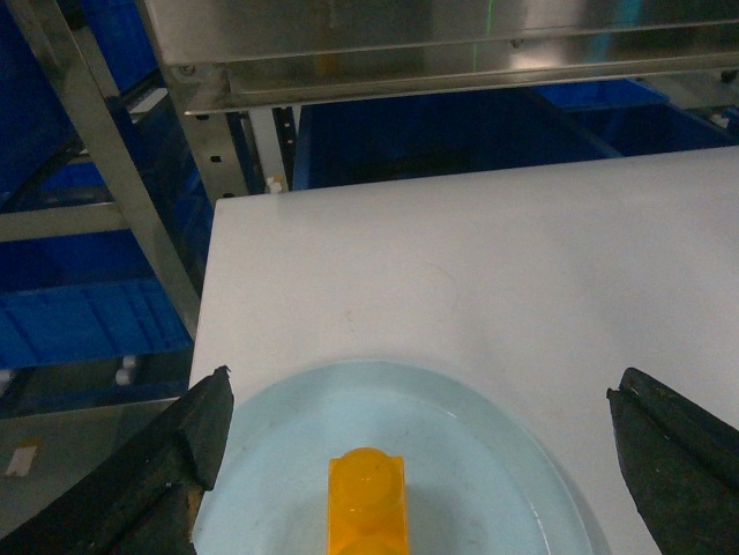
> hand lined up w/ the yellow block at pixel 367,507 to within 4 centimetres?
no
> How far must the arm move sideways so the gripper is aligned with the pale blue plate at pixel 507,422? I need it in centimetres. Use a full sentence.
Taken left-right from the claw, the pale blue plate at pixel 507,422 is located 5.6 centimetres right.
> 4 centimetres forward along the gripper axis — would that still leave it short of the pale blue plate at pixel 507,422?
yes
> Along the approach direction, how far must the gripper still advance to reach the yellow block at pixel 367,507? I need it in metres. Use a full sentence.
Looking down the gripper's axis, the fingertips are behind the yellow block at pixel 367,507 by 0.028 metres.
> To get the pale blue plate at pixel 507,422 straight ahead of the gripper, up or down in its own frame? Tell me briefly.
Go down.
